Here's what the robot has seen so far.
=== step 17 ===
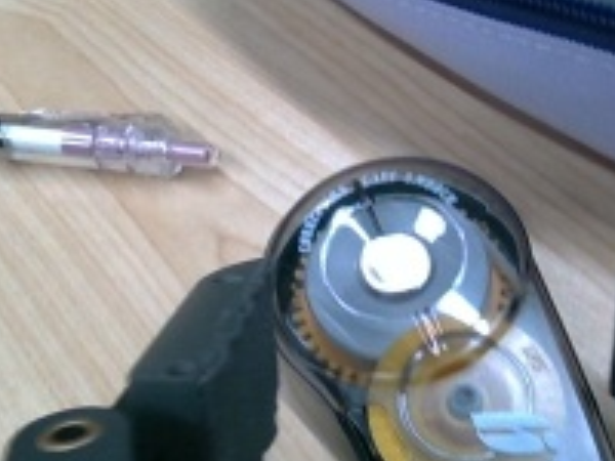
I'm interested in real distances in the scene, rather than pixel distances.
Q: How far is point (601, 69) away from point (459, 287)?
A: distance from point (601, 69) to point (459, 287) is roughly 42 mm
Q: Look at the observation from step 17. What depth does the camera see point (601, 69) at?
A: Point (601, 69) sits 104 mm from the camera.
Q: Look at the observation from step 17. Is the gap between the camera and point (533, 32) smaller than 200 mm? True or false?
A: true
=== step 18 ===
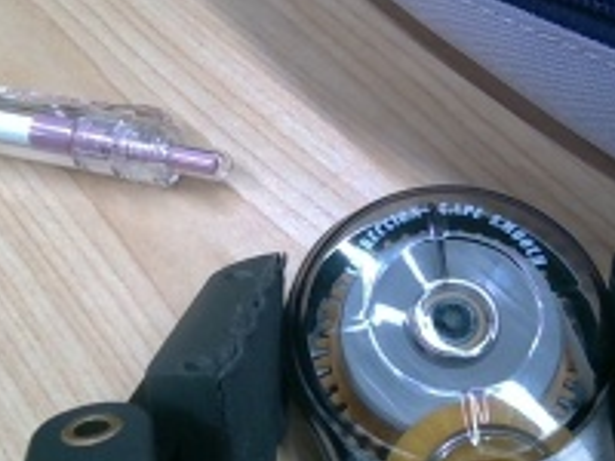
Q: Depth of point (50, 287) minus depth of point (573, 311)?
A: The distance from the camera to point (50, 287) exceeds that to point (573, 311) by 42 mm.
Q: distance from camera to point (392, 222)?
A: The estimated depth of point (392, 222) from the camera is 92 mm.
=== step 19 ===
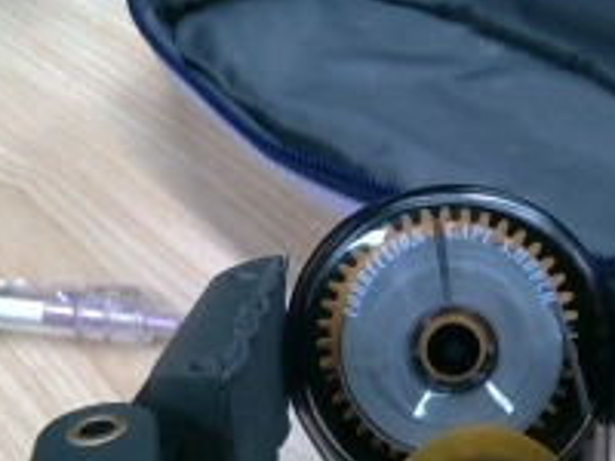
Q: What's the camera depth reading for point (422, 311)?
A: Measured from the camera, point (422, 311) is 89 mm away.
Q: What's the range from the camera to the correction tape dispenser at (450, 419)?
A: The camera sees the correction tape dispenser at (450, 419) at a depth of 88 mm.
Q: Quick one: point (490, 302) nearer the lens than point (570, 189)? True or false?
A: true
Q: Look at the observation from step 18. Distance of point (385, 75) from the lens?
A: The camera is separated from point (385, 75) by 145 mm.
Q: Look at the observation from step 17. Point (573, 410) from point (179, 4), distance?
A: A string stretched from point (573, 410) to point (179, 4) would measure 163 mm.
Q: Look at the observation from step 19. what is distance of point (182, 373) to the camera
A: The estimated depth of point (182, 373) from the camera is 69 mm.
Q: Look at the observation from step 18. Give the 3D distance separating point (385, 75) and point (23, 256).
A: As the crow flies, point (385, 75) to point (23, 256) is 80 mm.
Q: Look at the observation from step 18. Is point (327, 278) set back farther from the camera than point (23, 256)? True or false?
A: false
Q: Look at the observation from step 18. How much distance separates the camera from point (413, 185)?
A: As far as I can tell, point (413, 185) is 128 mm from the camera.
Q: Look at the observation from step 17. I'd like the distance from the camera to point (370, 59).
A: Along the camera's viewing axis, point (370, 59) is 170 mm out.
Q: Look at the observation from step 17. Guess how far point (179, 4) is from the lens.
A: The z-distance from the camera to point (179, 4) is 202 mm.
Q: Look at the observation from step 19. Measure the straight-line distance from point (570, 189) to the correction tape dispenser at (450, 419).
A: The distance of point (570, 189) from the correction tape dispenser at (450, 419) is about 112 mm.
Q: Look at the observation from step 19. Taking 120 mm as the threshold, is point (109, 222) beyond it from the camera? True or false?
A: true
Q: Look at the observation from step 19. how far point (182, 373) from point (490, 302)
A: Between point (182, 373) and point (490, 302), the distance is 42 mm.
